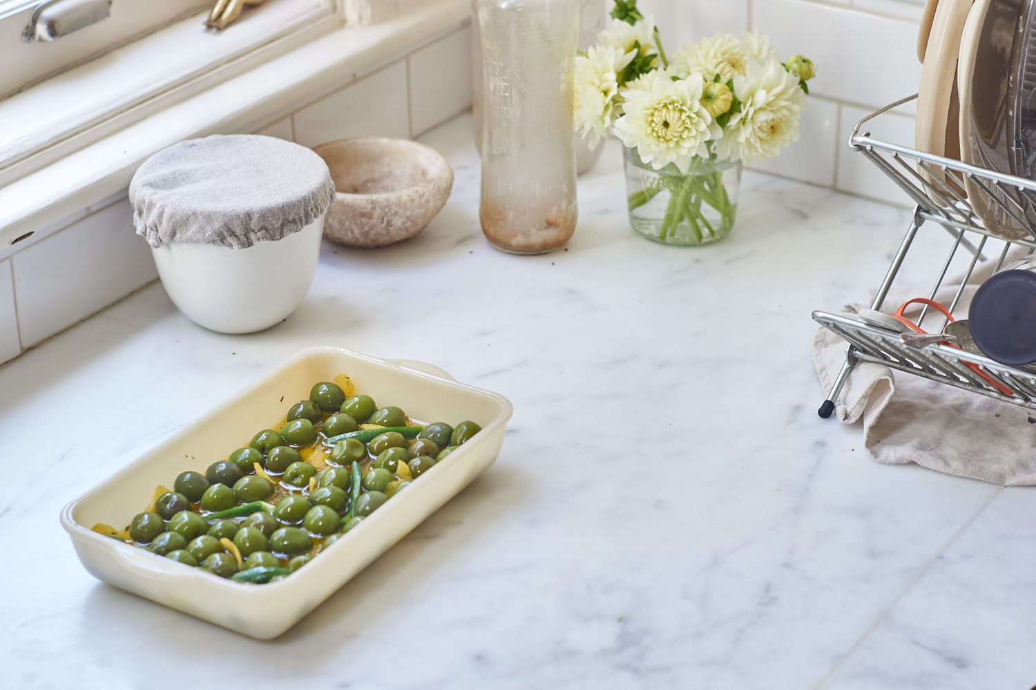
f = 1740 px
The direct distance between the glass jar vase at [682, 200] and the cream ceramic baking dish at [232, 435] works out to 0.45 m.
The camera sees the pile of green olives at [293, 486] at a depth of 1.11 m.
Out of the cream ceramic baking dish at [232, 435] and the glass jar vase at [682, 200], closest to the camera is the cream ceramic baking dish.
